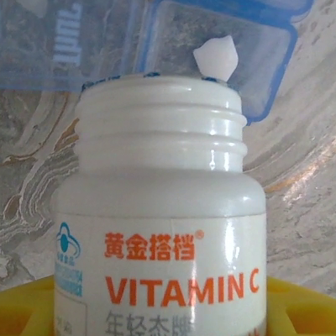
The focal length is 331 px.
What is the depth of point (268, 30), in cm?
10.2
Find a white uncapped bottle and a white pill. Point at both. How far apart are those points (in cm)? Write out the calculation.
White uncapped bottle: at (162, 217), depth ~ 5.6 cm
White pill: at (217, 57), depth ~ 10.8 cm
Offset in the image plane ~ 4.9 cm
Depth offset = 10.8 - 5.6 = 5.2 cm
Distance = sqrt(offset in the image plane**2 + depth offset**2) = sqrt(4.9**2 + 5.2**2) = 7.1 cm
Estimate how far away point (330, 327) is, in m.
0.069
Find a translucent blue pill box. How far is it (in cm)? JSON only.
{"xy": [264, 48], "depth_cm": 10.5}
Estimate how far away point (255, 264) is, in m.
0.064
